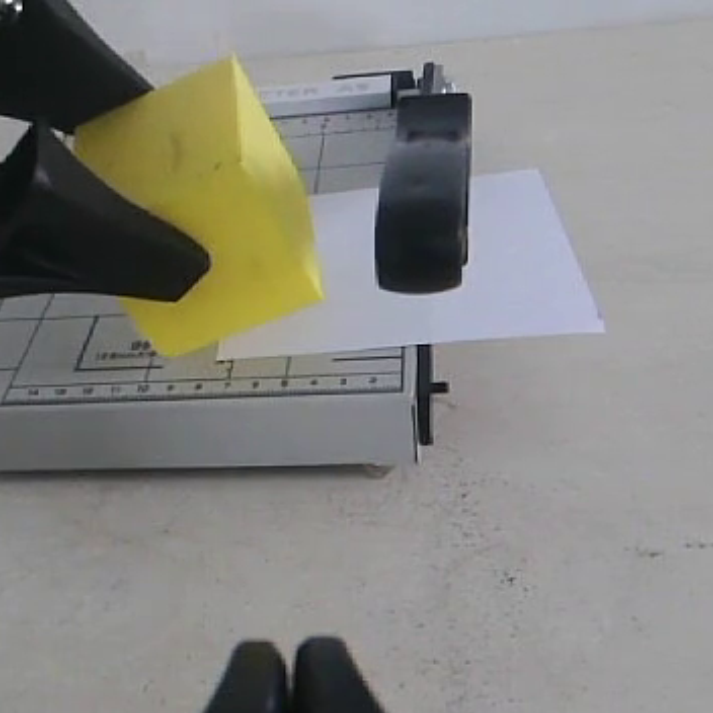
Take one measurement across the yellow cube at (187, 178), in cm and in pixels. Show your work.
True size ≈ 8.3 cm
Endpoints: (154, 91), (246, 329)
Size in the image = √((246 - 154)² + (329 - 91)²) = 255 px
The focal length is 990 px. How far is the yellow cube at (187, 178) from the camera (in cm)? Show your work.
Distance from the camera = focal length · true size / size in the image = 990 · 8.3 / 255 = 32.2 cm
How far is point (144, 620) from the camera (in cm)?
32.2
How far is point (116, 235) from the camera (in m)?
0.283
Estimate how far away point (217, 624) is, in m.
0.316
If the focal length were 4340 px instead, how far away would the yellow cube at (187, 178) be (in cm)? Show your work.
Distance from the camera = focal length · true size / size in the image = 4340 · 8.3 / 255 = 141.3 cm
